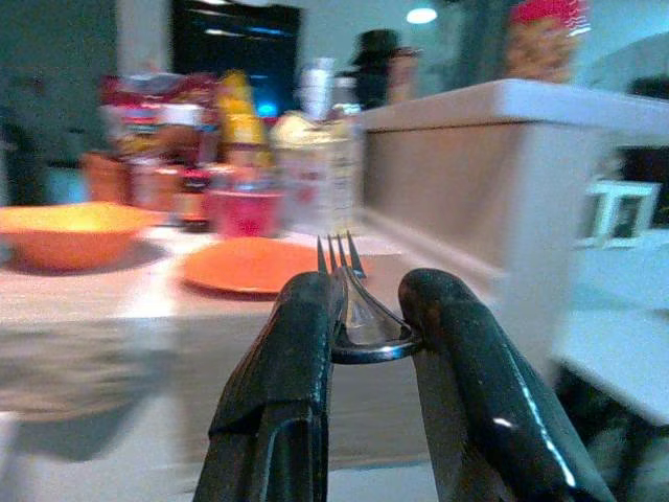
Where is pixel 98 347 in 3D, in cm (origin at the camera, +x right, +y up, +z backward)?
(-20.6, -8.6, -36.4)

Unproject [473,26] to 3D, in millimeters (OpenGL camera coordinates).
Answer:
(278, 453, -861)

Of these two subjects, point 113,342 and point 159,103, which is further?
point 159,103

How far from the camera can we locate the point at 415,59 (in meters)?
0.84

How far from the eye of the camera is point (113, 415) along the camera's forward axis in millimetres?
408

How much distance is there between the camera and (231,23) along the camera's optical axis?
870mm

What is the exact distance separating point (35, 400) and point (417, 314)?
1.319 feet

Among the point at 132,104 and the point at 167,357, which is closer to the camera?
the point at 167,357

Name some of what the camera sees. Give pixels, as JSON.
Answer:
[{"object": "fork", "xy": [350, 303]}]

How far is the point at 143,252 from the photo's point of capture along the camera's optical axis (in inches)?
22.48

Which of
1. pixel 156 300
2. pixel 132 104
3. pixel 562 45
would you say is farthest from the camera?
pixel 132 104

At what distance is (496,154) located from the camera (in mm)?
493

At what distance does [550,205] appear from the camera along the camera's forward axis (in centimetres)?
45.1

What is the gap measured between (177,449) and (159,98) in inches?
23.00

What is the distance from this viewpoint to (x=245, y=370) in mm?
68

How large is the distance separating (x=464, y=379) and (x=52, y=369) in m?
0.40

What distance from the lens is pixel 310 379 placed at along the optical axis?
0.06 m

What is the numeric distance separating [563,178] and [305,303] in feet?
1.48
